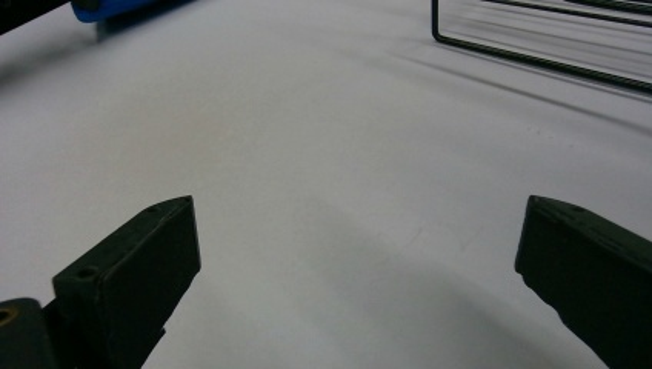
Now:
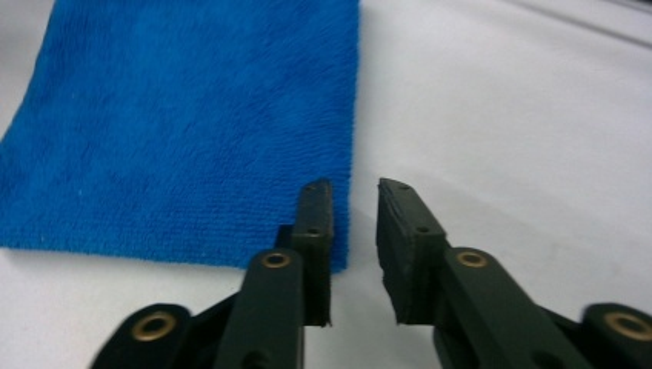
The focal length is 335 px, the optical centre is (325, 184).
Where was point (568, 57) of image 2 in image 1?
[464, 101]
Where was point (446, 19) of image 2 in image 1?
[381, 76]
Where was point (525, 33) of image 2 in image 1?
[436, 85]
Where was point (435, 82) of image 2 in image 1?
[362, 118]
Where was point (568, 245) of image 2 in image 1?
[431, 230]
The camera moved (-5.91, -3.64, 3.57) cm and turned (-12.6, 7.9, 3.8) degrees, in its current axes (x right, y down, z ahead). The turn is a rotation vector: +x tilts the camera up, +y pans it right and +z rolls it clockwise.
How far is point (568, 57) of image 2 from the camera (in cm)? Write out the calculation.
Same point in image 1: (464, 101)
Lens distortion: small
Without the rotation = (464, 101) rotated by (12.6, -7.9, -3.8) degrees = (413, 15)
Disparity in x = 413 − 568 = -155 px
Pixels from centre = 413 − 325 = 88 px
Depth = (focal length × move right − pixels from centre × move ahead) ÷ disparity = (335 × (-5.91) − 88 × 3.57) ÷ (-155) = (-1979.85 − 314.16) ÷ (-155) = -2294.01 ÷ (-155) = 14.8 cm
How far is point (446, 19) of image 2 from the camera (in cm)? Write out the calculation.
Same point in image 1: (381, 76)
Lens distortion: small
Without the rotation = (381, 76) rotated by (12.6, -7.9, -3.8) degrees = (327, -13)
Disparity in x = 327 − 446 = -119 px
Pixels from centre = 327 − 325 = 2 px
Depth = (focal length × move right − pixels from centre × move ahead) ÷ disparity = (335 × (-5.91) − 2 × 3.57) ÷ (-119) = (-1979.85 − 7.14) ÷ (-119) = -1986.99 ÷ (-119) = 16.7 cm
